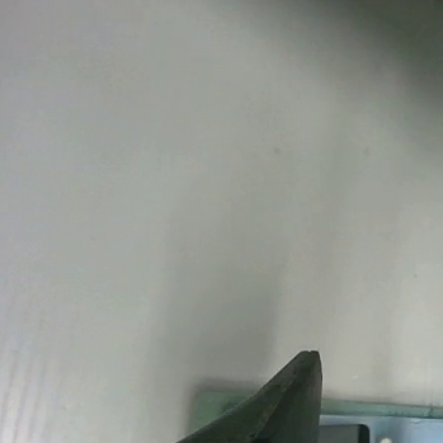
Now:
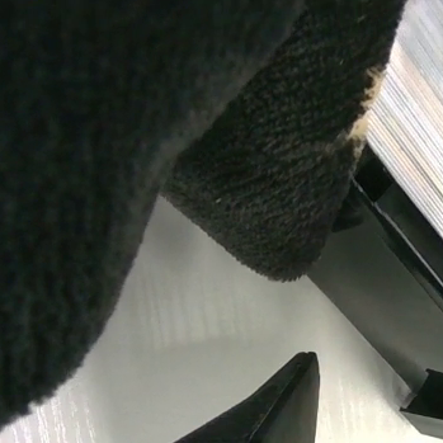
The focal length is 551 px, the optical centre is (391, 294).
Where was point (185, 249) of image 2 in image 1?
out of view
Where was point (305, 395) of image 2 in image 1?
on the gripper
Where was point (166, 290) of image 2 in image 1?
out of view
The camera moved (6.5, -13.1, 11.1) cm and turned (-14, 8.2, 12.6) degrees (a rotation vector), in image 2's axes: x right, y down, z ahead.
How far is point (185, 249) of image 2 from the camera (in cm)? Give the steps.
Same point in image 1: out of view, so can't triangulate
Depth by eye ≈ 16.7 cm
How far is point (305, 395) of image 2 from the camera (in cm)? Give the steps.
Same point in image 1: it moves with the camera, so can't triangulate
Depth by eye ≈ 12.1 cm
